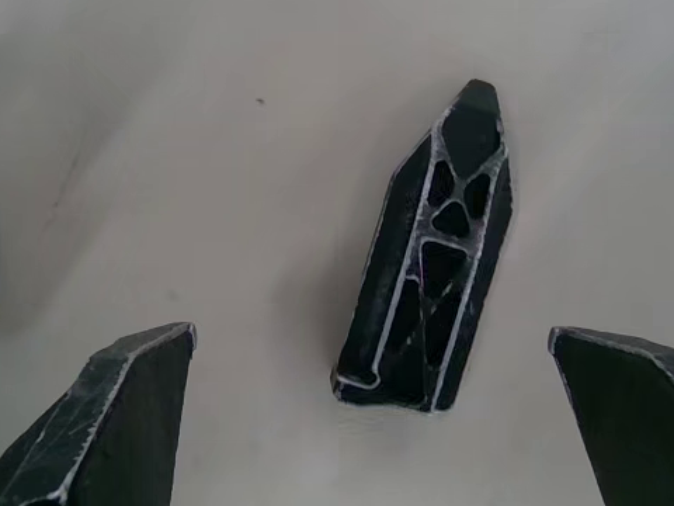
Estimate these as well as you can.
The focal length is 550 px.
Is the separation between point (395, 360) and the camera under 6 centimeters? nope
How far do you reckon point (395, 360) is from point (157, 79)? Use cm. 8.7 centimeters
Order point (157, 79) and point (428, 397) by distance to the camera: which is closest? point (428, 397)
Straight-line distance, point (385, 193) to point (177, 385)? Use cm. 6.2 centimeters
